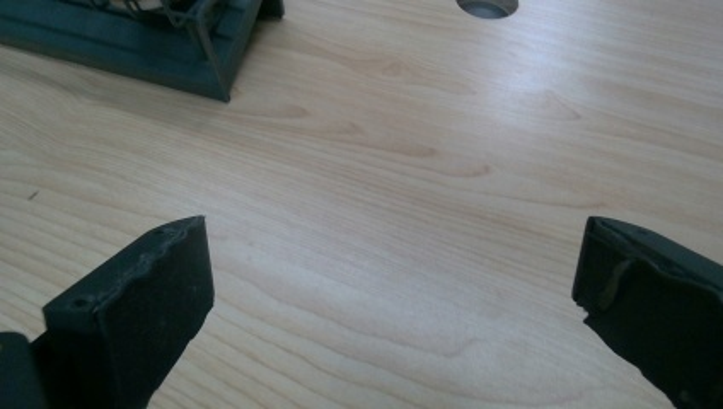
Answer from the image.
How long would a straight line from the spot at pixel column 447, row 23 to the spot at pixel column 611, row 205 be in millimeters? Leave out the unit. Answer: 175
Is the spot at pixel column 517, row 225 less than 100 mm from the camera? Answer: no
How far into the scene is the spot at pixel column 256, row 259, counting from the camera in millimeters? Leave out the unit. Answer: 190
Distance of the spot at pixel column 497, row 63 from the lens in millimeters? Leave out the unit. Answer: 259
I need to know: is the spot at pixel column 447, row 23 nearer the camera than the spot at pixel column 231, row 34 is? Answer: no
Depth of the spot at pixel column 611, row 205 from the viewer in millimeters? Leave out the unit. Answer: 205
